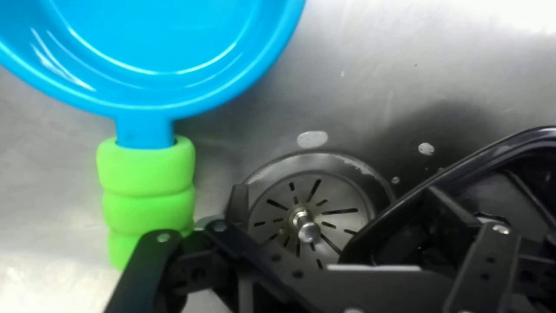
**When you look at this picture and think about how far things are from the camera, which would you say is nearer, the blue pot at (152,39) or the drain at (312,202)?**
blue pot

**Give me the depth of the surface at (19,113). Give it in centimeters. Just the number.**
14.2

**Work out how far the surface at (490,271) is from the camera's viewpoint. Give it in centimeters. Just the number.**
8.6

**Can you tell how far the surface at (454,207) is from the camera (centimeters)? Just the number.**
13.5

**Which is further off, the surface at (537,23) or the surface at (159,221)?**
surface at (537,23)

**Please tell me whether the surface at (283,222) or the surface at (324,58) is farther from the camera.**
surface at (283,222)

